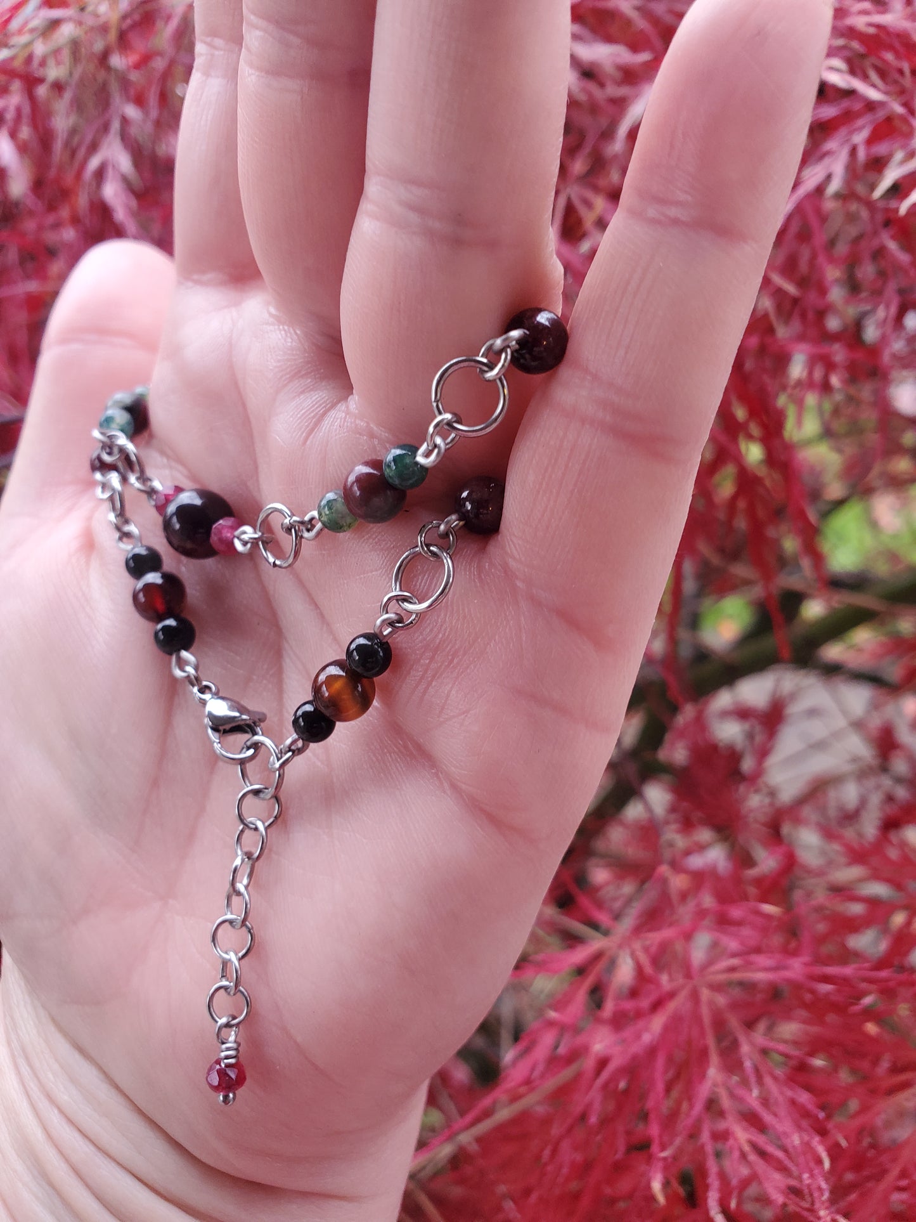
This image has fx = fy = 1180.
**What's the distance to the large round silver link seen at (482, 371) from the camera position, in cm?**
12.5 centimetres

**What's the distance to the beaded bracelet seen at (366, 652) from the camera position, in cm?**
13.4 centimetres

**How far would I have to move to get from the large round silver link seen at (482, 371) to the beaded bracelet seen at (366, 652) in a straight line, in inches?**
1.3 inches

